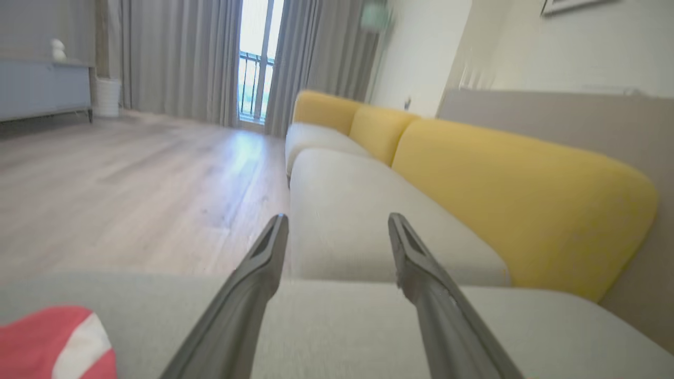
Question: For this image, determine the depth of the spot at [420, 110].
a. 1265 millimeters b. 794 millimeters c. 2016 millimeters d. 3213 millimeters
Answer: c

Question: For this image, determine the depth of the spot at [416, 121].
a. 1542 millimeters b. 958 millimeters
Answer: a

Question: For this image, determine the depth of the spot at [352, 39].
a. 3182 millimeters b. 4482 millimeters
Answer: a

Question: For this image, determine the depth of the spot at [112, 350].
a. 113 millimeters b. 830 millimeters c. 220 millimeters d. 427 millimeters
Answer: c

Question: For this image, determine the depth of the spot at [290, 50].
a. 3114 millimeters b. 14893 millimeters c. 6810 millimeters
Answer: a

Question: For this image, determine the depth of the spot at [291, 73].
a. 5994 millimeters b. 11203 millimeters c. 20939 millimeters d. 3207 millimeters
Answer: d

